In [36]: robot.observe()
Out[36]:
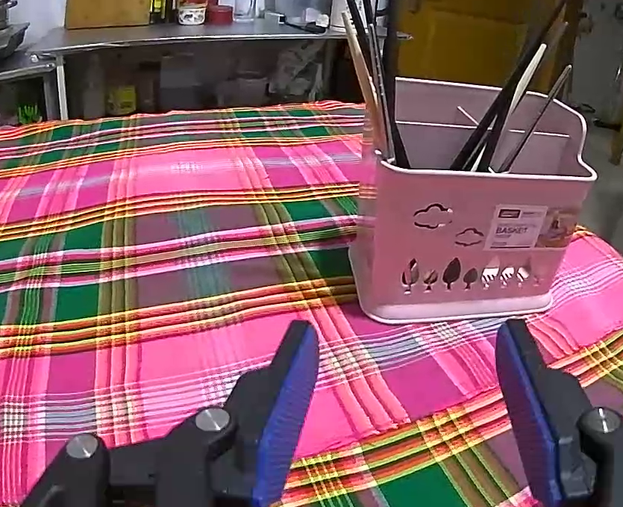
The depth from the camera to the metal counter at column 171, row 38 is 1123 millimetres.
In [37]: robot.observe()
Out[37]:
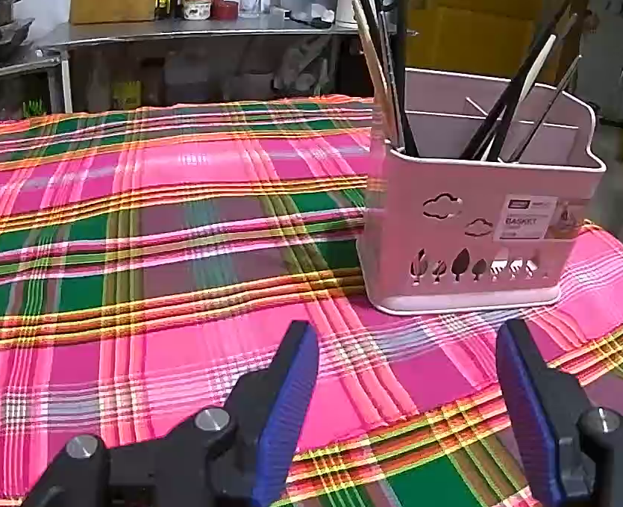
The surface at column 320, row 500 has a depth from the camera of 189 millimetres.
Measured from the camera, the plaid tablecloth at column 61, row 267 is 312 millimetres away.
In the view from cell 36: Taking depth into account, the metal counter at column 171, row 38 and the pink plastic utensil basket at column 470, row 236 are 1137 millimetres apart.
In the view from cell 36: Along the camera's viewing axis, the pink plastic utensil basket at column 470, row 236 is 268 millimetres out.
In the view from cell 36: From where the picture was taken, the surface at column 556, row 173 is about 293 millimetres away.
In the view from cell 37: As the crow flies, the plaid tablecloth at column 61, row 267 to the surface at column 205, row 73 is 1373 millimetres.
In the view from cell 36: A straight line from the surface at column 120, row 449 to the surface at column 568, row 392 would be 91 millimetres long.
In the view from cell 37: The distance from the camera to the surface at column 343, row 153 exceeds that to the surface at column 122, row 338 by 239 millimetres.
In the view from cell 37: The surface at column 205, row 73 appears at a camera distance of 1514 millimetres.
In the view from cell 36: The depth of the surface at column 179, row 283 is 319 millimetres.
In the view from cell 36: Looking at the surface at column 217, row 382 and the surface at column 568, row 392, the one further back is the surface at column 217, row 382.
